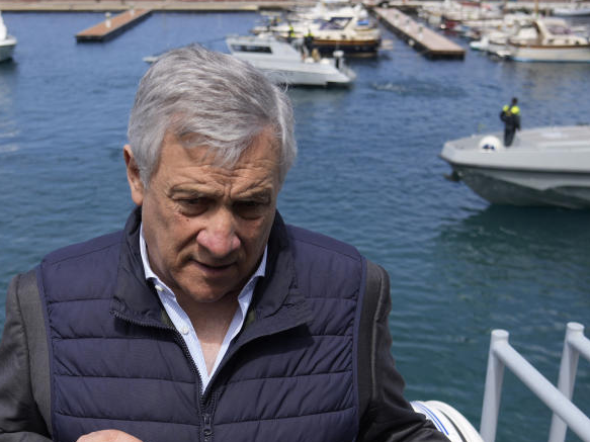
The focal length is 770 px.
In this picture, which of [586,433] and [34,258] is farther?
[34,258]

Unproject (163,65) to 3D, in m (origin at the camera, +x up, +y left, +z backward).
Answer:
(0.36, 0.30, -1.80)

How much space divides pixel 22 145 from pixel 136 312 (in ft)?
81.3

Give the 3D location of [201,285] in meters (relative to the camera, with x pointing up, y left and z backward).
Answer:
(-0.16, 0.23, -1.91)

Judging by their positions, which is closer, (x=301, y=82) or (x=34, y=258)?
(x=34, y=258)

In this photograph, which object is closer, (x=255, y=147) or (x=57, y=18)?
(x=255, y=147)

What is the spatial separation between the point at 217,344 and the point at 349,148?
77.3 feet

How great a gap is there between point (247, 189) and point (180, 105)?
0.81 feet

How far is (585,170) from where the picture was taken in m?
17.4

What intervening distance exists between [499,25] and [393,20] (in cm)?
996

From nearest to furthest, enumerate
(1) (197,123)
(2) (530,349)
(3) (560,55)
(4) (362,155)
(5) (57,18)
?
(1) (197,123) < (2) (530,349) < (4) (362,155) < (3) (560,55) < (5) (57,18)

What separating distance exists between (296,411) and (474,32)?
57196 mm

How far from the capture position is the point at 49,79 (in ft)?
124

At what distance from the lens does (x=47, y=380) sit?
191 centimetres

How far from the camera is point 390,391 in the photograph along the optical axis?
6.59ft

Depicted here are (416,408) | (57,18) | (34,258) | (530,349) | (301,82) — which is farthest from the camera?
(57,18)

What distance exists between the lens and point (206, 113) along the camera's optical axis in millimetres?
1745

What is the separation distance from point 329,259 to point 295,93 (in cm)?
3211

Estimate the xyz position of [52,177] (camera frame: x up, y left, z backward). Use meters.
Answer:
(1.17, 6.57, -21.38)

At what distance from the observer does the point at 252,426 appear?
1.86 meters

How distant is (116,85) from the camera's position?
36.7 metres

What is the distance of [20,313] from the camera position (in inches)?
75.9

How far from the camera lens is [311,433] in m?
1.90
